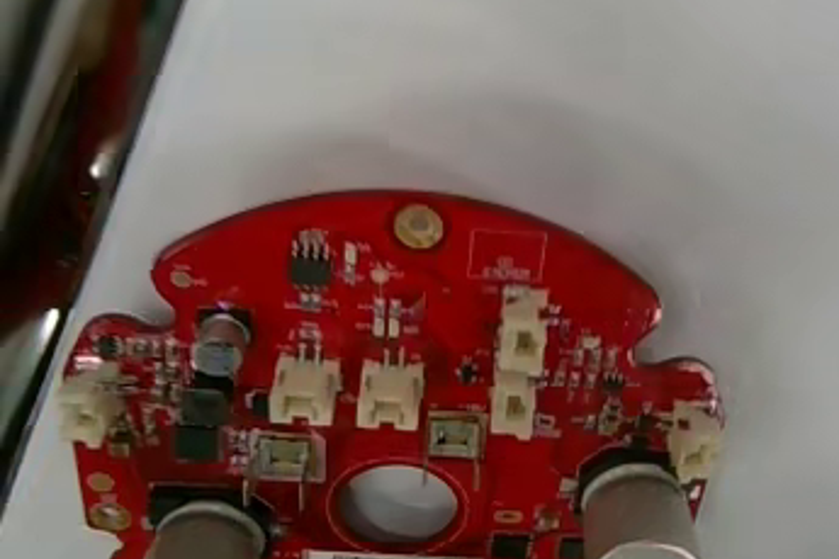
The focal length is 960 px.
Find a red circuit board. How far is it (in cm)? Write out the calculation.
Position in the image: (438, 288)
Edges: (90, 321), (577, 483)
Apparent span = √((577 - 90)² + (483 - 321)²) = 513 px
Real span ≈ 7.2 cm
Depth = focal length × real span / apparent span = 960 × 7.2 / 513 = 13.5 cm
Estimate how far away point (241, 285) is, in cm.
12.3
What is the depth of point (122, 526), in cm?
14.4
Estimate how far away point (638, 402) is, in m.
0.137
